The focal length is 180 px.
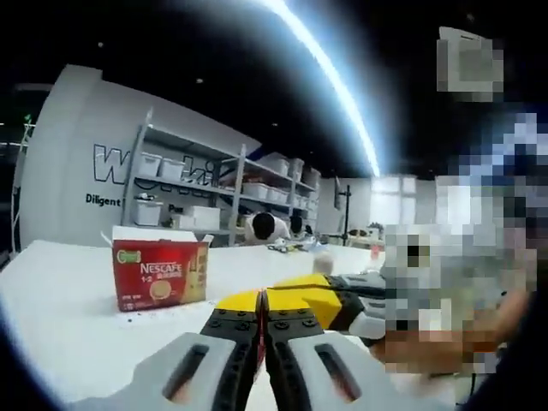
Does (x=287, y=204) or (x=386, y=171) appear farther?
(x=386, y=171)

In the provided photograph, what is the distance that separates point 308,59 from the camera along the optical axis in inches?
55.16

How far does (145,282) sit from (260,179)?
135.37 inches

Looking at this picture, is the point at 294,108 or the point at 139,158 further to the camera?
the point at 294,108

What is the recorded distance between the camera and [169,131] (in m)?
1.734

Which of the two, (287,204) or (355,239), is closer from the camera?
(355,239)

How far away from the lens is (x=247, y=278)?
0.654 m

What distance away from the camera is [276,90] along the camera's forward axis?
2054mm

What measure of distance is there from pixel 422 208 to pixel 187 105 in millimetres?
5708

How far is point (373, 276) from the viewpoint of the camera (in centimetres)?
15.5

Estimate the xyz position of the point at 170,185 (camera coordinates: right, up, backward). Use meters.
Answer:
(-1.384, 0.308, -2.311)

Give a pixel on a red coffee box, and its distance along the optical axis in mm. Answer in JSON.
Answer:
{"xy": [160, 272], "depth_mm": 326}

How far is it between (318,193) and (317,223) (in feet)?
3.004

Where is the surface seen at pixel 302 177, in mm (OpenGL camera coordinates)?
(879, 738, -4466)

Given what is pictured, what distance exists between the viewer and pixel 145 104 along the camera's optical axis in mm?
1827

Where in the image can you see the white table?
(60,308)

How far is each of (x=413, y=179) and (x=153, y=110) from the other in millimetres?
5934

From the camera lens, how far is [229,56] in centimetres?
145.1

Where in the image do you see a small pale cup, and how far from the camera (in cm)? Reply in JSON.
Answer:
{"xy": [323, 263], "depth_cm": 55.9}

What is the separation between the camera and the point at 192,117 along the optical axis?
250.3 cm

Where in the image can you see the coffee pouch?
(259, 355)
